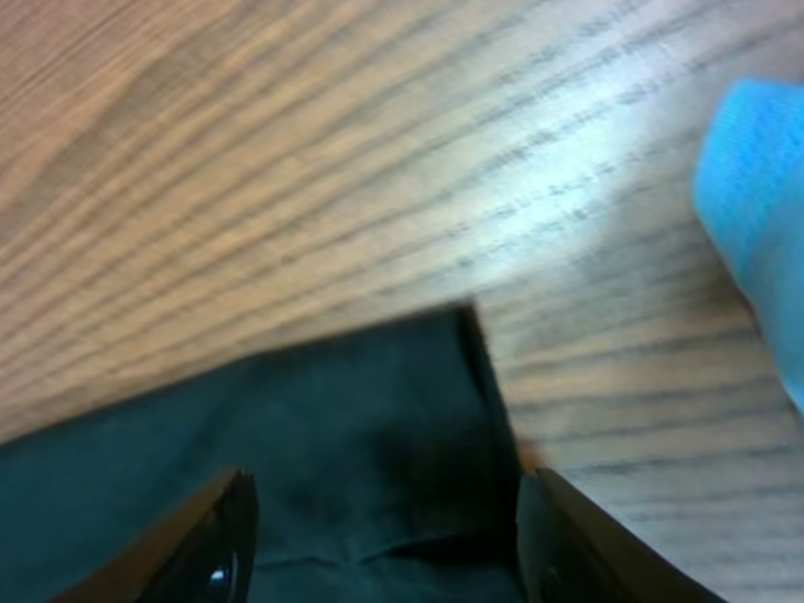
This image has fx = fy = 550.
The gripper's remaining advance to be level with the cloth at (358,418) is 0.061 m.
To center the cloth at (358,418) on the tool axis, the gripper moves 0.008 m to the left and 0.030 m down.
